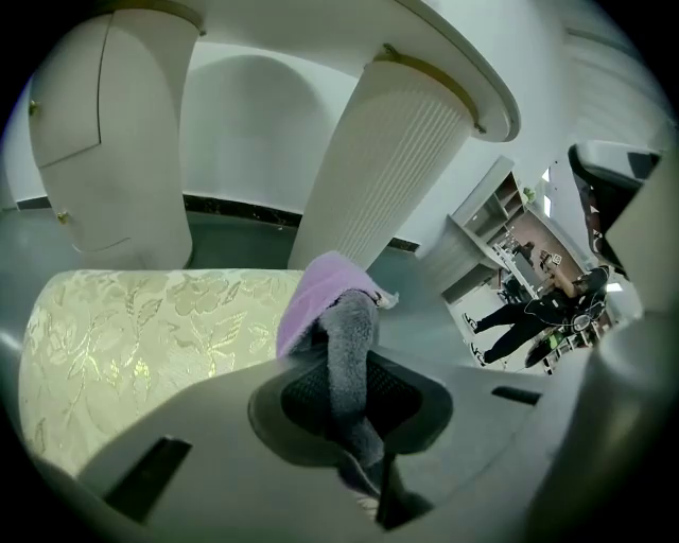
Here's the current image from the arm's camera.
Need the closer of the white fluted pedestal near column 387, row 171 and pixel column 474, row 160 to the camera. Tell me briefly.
Should be the white fluted pedestal near column 387, row 171.

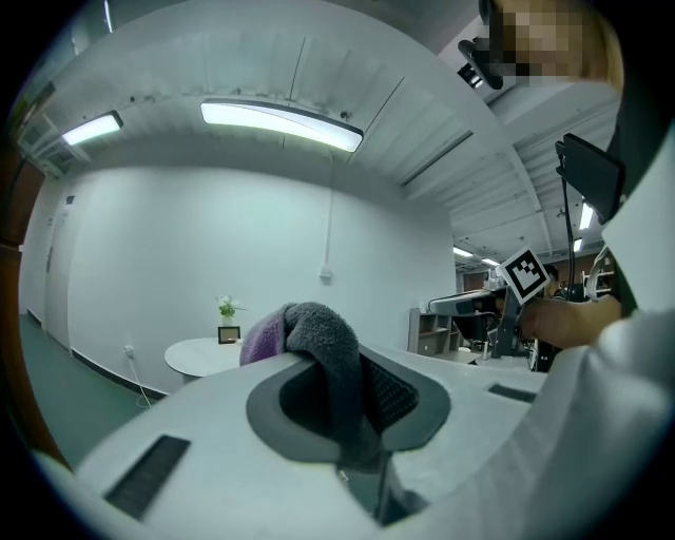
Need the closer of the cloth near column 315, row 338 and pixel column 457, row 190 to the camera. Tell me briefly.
Should be the cloth near column 315, row 338.

